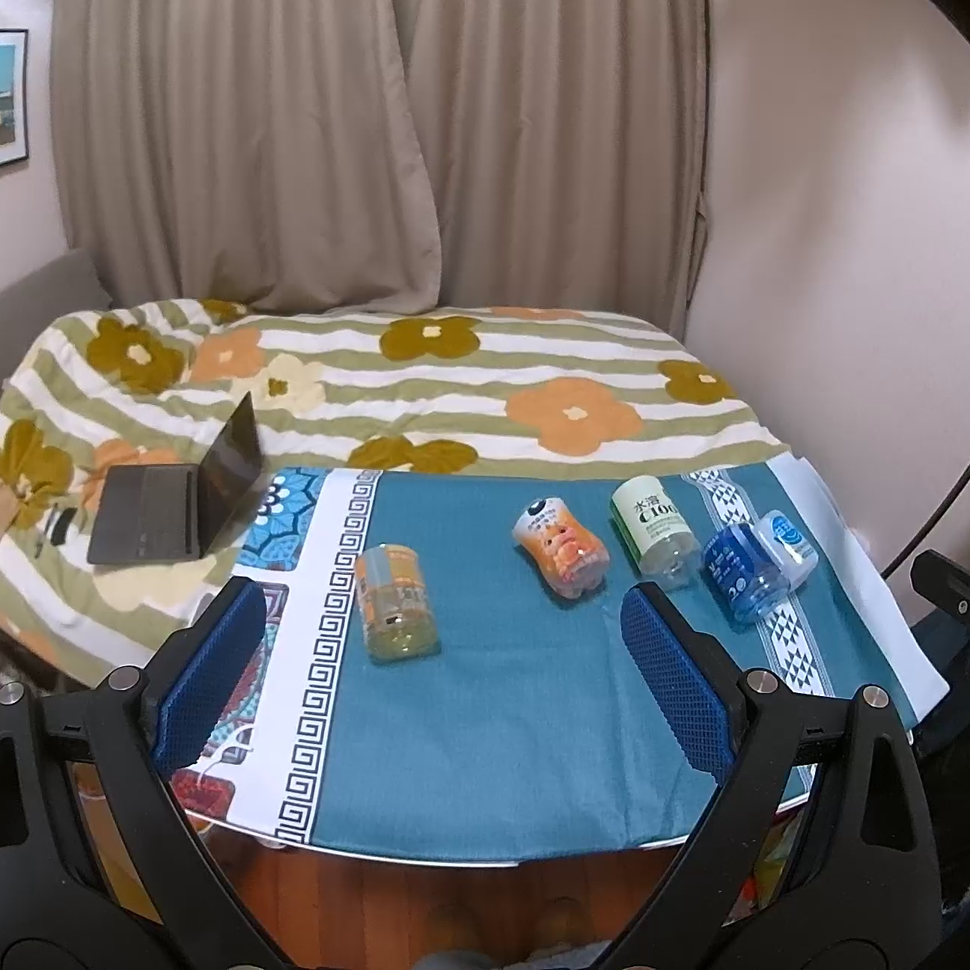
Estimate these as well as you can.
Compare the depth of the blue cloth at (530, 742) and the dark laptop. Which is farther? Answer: the dark laptop
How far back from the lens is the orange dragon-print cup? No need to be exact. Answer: 37 cm
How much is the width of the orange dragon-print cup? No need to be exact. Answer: 5 cm
